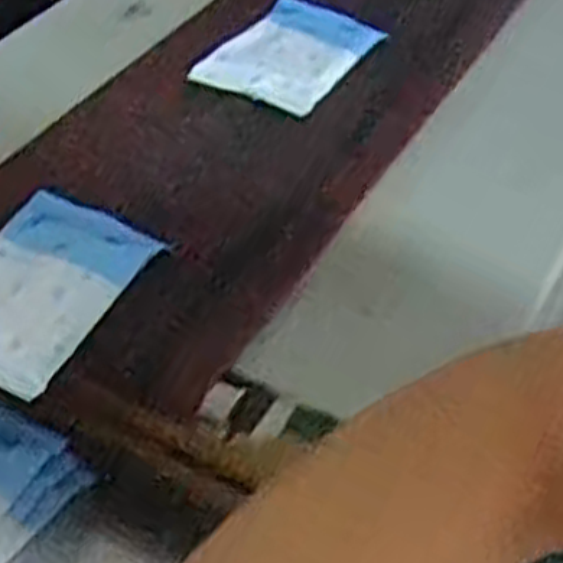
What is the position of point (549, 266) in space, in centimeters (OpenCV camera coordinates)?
(41.8, -2.4, 169.0)

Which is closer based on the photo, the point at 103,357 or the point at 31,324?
the point at 31,324

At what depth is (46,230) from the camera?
0.59m

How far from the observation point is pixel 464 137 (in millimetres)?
1482

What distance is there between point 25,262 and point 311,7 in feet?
1.07

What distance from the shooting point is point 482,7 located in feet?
3.94

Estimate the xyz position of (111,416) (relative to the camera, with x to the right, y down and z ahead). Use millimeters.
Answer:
(-94, 75, 603)

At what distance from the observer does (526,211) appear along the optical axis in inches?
64.42

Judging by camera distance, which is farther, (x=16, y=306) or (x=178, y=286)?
(x=178, y=286)

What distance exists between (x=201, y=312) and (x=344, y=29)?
272 millimetres

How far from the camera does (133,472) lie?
61.5 cm

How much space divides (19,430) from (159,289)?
10.5 centimetres

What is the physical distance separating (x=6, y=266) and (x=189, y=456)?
147mm

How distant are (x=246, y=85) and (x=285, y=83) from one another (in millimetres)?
27

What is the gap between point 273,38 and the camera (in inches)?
29.15

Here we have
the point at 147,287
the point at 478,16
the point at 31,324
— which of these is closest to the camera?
the point at 31,324

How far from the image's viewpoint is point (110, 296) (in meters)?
0.55

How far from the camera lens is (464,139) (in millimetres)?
1475

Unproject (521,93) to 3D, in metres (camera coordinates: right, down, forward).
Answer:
(0.311, -0.244, 1.397)

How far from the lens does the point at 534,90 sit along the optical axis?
1.38 meters

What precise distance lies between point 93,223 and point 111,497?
0.516ft

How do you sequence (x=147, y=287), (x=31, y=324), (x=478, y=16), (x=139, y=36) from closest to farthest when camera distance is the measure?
(x=31, y=324), (x=147, y=287), (x=139, y=36), (x=478, y=16)
